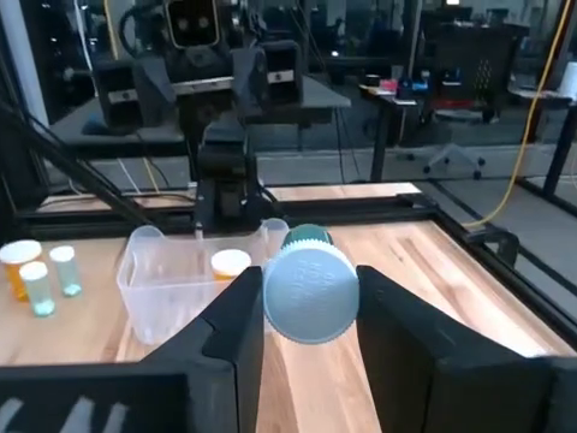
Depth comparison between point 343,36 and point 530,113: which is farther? point 343,36
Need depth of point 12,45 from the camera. 2.64 m
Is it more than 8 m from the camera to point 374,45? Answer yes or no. no
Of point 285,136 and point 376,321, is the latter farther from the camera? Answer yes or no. no
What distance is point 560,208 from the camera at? 2.86 m
